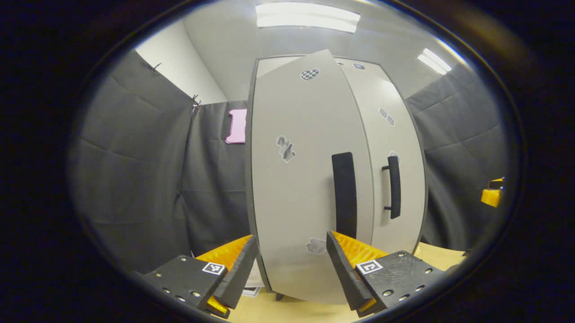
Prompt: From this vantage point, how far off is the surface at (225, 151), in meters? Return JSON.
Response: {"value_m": 0.993}

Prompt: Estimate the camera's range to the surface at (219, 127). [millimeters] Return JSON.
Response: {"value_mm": 1051}

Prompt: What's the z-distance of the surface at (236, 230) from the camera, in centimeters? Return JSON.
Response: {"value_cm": 81.5}

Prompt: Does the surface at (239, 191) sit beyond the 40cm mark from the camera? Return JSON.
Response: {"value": true}

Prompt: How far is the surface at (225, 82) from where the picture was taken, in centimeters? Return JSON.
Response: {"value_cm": 244.7}

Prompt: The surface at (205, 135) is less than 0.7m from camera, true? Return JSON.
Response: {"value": false}

